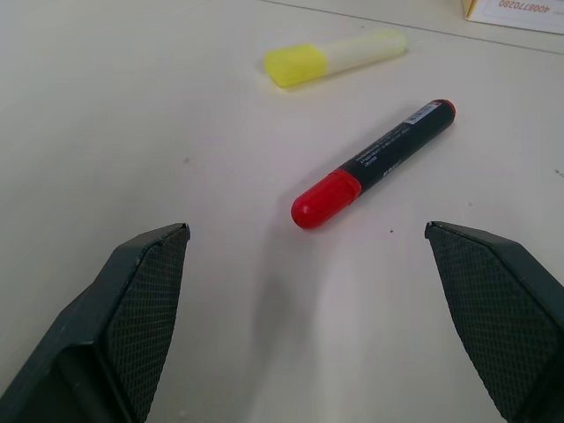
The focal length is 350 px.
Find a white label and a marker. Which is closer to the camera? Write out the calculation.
White label: at (434, 105), depth ≈ 19.4 cm
Marker: at (344, 185), depth ≈ 15.3 cm
Depths: 15.3 < 19.4
Closer to the camera: marker
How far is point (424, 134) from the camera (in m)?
0.18
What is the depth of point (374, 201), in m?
0.17
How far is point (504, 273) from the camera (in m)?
0.07
